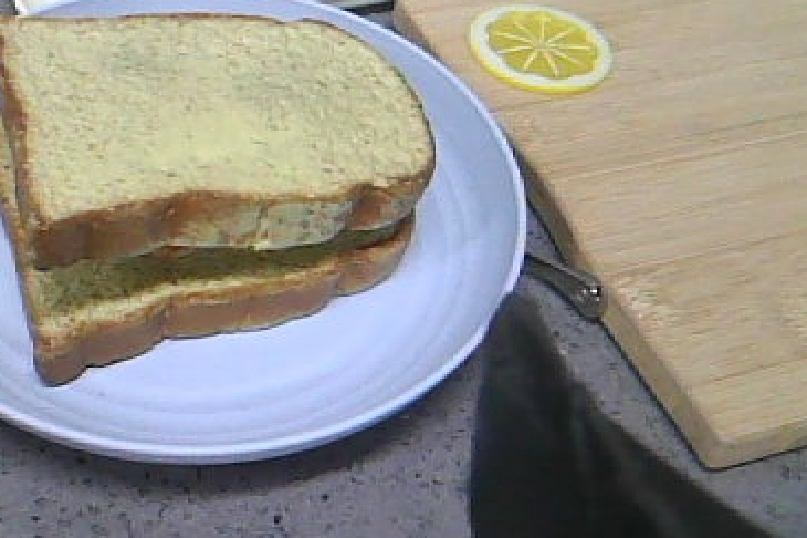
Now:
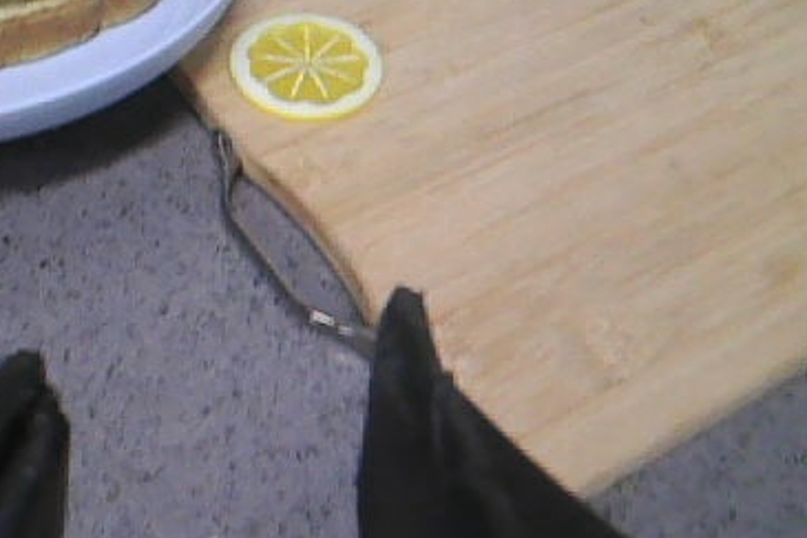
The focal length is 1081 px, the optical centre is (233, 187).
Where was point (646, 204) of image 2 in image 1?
out of view
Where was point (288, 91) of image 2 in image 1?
[521, 64]
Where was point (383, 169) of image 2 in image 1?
[602, 143]
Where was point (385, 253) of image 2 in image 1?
[598, 209]
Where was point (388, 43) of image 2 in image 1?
[618, 43]
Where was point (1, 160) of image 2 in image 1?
hidden
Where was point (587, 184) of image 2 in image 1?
[800, 188]
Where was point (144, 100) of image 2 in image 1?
hidden
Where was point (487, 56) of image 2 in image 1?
[712, 70]
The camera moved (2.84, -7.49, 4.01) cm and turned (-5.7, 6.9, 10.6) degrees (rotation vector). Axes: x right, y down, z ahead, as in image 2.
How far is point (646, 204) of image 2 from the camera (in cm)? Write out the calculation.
Same point in image 1: out of view, so can't triangulate
Depth ≈ 38.2 cm
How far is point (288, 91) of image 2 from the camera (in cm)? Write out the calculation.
Same point in image 1: (521, 64)
Lens distortion: small
Without the rotation = (521, 64) rotated by (5.7, -6.9, -10.6) degrees = (353, -81)
Disparity in y = -81 − 91 = -172 px
Pixels from centre = -81 − 187 = -268 px
Depth = (focal length × move down − pixels from centre × move ahead) / disparity = (1081 × (-7.49) − (-268) × 4.01) / (-172) = (-8096.69 − (-1074.68)) / (-172) = -7022.01 / (-172) = 40.8 cm
